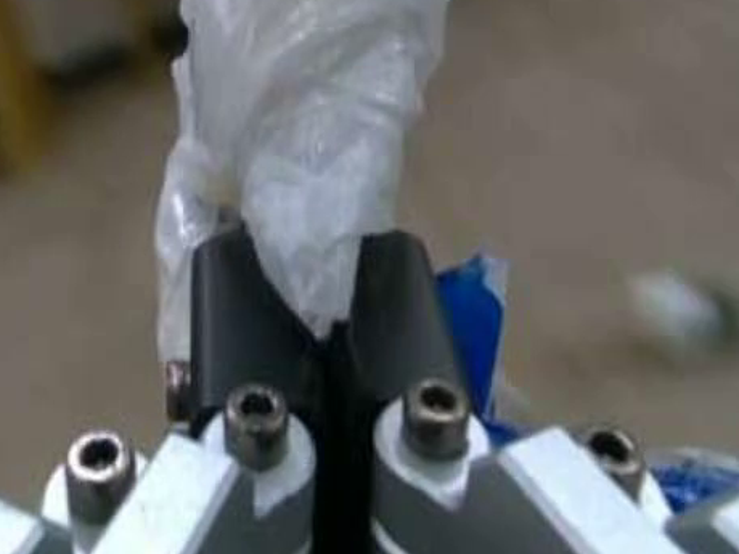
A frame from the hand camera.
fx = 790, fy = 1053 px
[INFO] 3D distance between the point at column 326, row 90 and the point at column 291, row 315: 1.0 in
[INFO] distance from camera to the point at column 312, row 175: 4.3 in
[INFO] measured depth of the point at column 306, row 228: 4.3 in
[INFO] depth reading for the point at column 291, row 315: 4.3 in
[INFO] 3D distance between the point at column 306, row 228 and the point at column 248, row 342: 0.6 in
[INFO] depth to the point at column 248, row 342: 4.2 in
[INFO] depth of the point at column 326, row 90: 4.4 in
